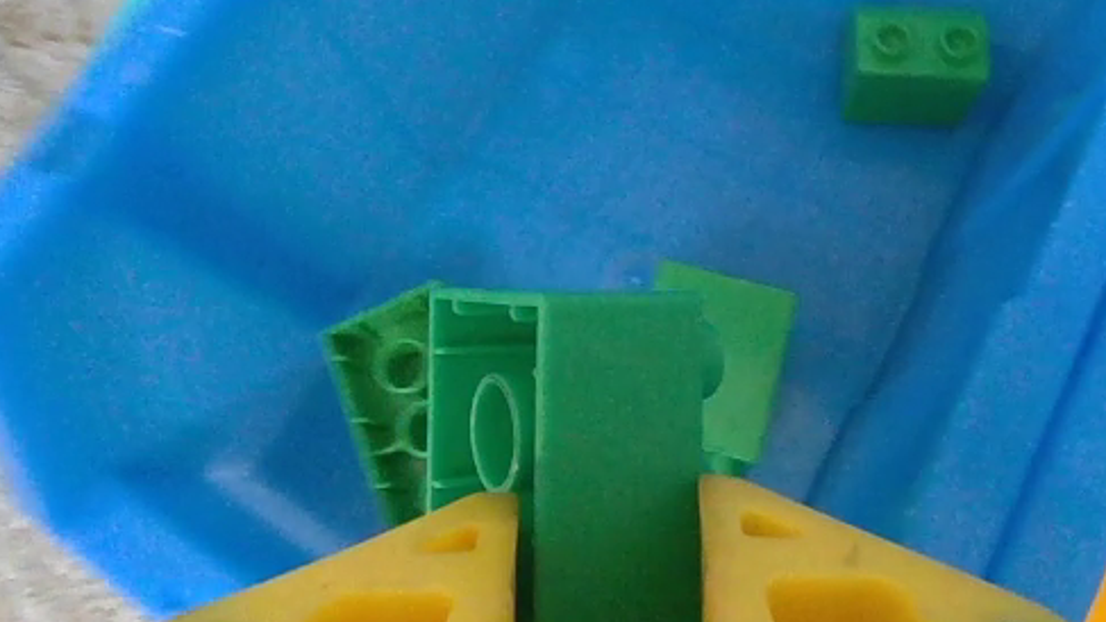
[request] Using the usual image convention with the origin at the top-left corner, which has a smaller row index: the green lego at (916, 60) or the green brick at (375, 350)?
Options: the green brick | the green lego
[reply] the green lego
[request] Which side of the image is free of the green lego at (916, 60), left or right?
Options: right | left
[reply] left
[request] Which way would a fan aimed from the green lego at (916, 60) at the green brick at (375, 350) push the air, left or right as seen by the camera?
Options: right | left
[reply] left
